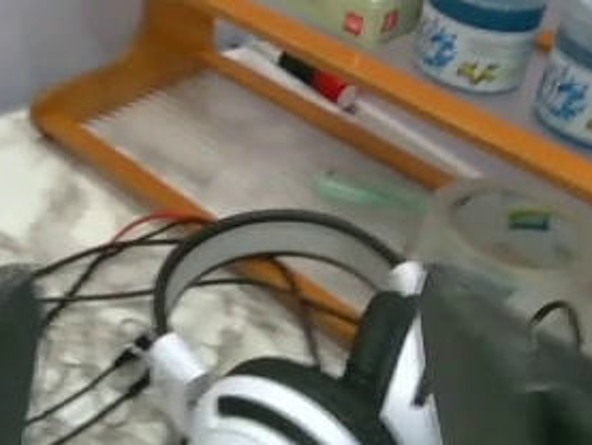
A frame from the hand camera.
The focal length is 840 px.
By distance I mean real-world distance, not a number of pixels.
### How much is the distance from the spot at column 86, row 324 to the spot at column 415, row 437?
Approximately 42.4 centimetres.

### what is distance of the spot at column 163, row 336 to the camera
Approximately 42.4 centimetres.

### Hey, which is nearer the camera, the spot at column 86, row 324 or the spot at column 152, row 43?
The spot at column 86, row 324.

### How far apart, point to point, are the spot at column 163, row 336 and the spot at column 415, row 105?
Approximately 17.7 centimetres.

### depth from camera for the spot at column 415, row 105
Approximately 44.4 centimetres.

